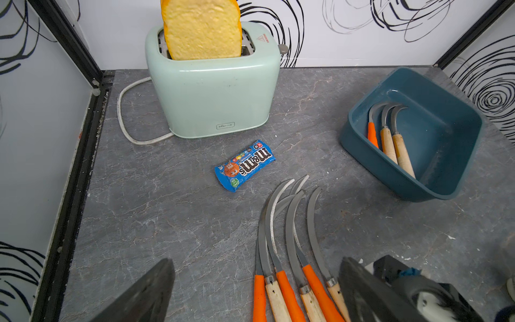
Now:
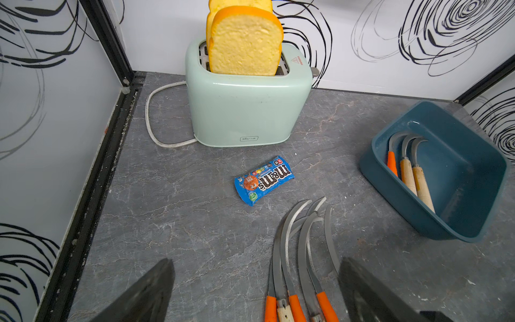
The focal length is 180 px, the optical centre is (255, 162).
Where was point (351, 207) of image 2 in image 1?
[334, 181]
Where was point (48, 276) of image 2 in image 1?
[37, 285]
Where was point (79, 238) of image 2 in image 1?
[64, 245]
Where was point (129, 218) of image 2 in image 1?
[111, 219]
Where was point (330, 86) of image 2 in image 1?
[308, 63]
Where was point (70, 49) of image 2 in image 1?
[24, 53]
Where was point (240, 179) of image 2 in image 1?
[220, 167]
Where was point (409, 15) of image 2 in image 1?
out of view
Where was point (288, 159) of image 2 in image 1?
[268, 142]
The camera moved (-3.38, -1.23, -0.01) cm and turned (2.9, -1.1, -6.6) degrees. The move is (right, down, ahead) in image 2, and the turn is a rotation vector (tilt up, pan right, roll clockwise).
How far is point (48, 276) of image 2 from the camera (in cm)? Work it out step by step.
In image 1: (37, 285)
Lens distortion: small, but non-square pixels can throw off triangulation
Depth by eye ≈ 28.7 cm
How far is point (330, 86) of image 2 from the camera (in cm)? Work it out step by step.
In image 1: (308, 63)
Lens distortion: small, but non-square pixels can throw off triangulation
Depth by eye ≈ 61.7 cm
